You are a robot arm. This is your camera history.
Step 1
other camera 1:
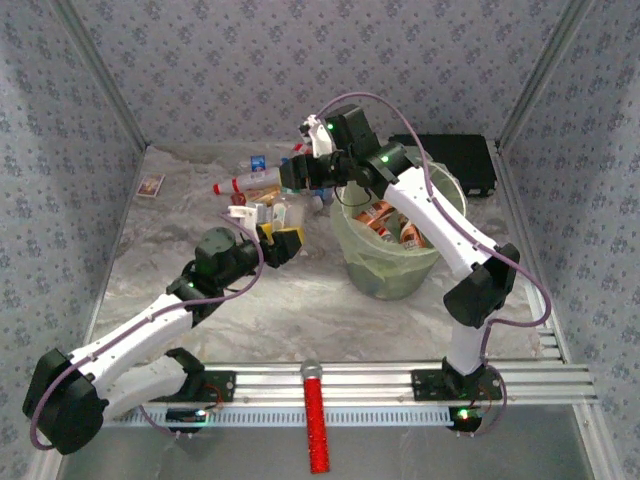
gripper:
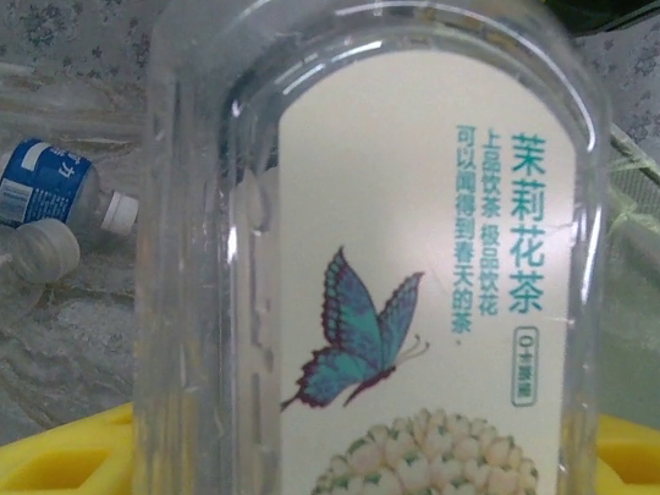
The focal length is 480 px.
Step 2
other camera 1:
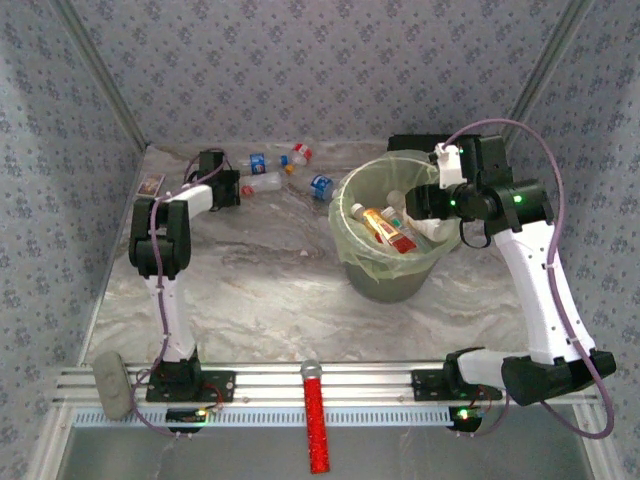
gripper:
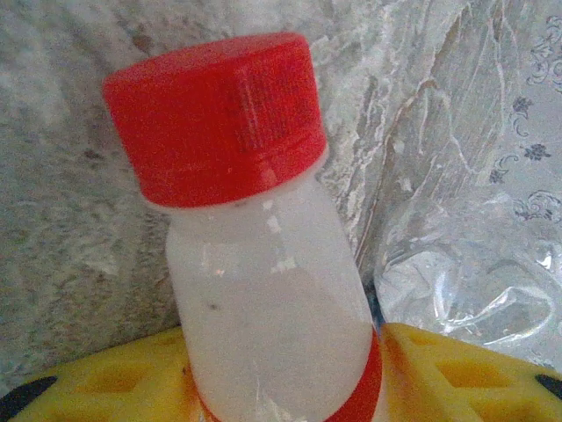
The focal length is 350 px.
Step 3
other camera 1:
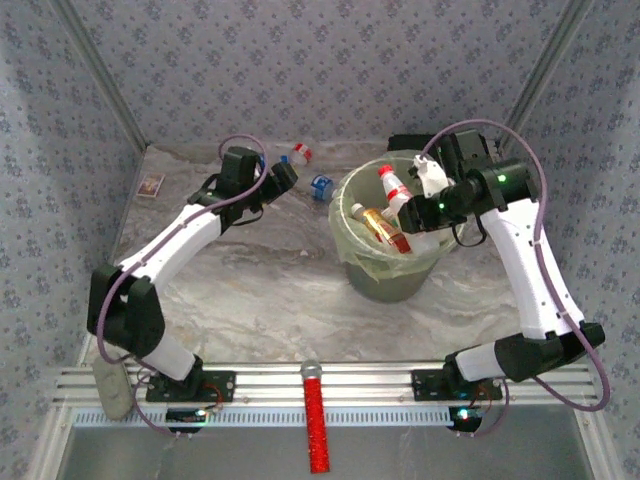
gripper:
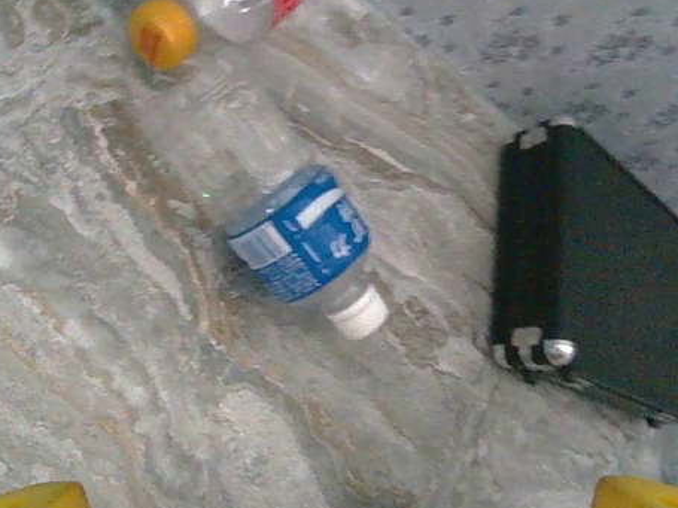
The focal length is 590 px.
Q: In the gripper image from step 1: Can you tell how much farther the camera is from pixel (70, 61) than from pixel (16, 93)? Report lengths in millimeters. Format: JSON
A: {"result_mm": 82}
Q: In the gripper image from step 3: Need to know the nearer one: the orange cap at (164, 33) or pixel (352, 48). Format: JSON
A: {"result": "orange cap at (164, 33)"}
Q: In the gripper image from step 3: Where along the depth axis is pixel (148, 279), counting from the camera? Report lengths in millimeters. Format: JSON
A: {"result_mm": 288}
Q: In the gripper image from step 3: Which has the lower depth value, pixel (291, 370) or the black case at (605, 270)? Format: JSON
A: {"result": "pixel (291, 370)"}
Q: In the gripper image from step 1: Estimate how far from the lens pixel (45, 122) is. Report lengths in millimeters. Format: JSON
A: {"result_mm": 446}
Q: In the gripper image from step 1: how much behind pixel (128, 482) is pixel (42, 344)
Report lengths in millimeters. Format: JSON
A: {"result_mm": 244}
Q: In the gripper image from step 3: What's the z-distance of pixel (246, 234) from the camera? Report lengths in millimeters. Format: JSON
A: {"result_mm": 288}
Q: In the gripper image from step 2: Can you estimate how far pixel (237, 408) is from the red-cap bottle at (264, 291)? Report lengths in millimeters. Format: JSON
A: {"result_mm": 26}
